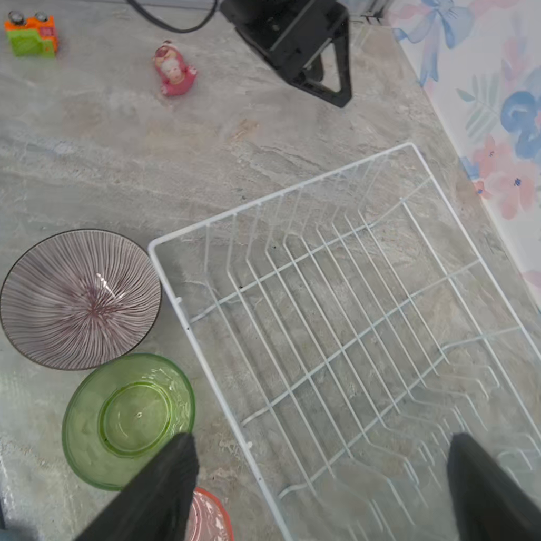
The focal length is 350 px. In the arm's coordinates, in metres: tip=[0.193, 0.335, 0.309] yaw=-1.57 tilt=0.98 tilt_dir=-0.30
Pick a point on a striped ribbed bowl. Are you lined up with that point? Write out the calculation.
Striped ribbed bowl: pixel (80, 291)
Going straight down, the gripper lands at: (189, 439)
Gap right in the image: about -0.117 m
Gap up in the image: about 0.119 m
Image right, in the arm's axes = (cos(yaw), sin(yaw)) = (cos(-1.57), sin(-1.57)) = (0.001, -1.000)
Image up, in the arm's axes = (-sin(yaw), cos(yaw)) = (1.000, 0.001)
Move = gap right * image right + gap up * image up = -0.117 * (0.001, -1.000) + 0.119 * (1.000, 0.001) = (0.119, 0.117) m
New position = tip + move = (0.193, 0.335) + (0.119, 0.117) = (0.312, 0.452) m
Distance to move = sqrt(0.119^2 + 0.117^2) = 0.167 m
Lined up (within 0.02 m)? 0.167 >= 0.02, so no
